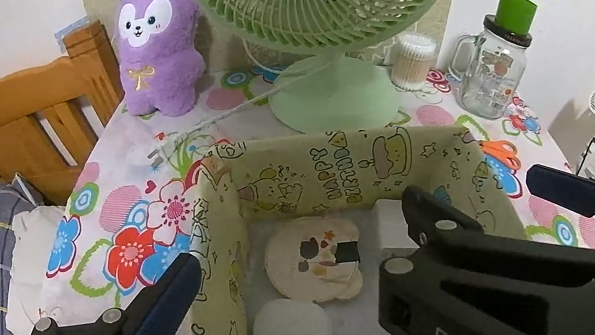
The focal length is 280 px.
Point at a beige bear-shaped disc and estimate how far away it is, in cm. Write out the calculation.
Position in the image: (313, 263)
Endpoints: (264, 265), (359, 255)
Size in the image = √((359 - 264)² + (265 - 255)²) = 96 px
Real size ≈ 7.6 cm
Distance = focal length · real size / size in the image = 280 · 7.6 / 96 = 22.2 cm
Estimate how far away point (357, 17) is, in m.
0.19
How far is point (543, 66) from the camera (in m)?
0.45
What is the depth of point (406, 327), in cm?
6.2
